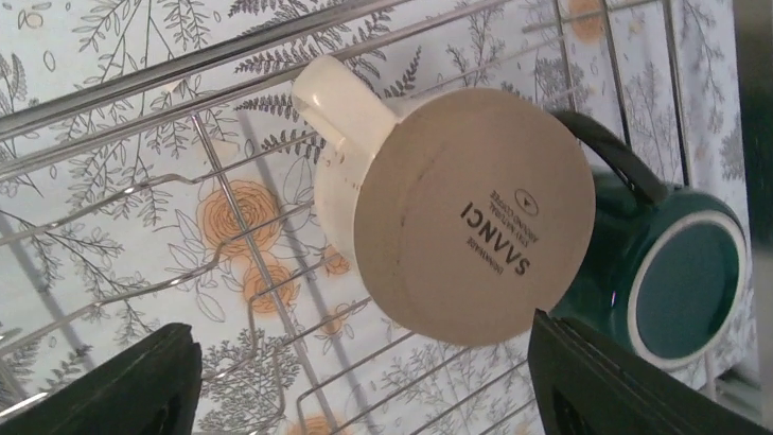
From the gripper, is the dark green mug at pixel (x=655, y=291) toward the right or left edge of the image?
right

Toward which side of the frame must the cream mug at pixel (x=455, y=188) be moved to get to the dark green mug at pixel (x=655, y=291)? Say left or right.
right

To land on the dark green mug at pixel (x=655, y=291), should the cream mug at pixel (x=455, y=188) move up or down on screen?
down

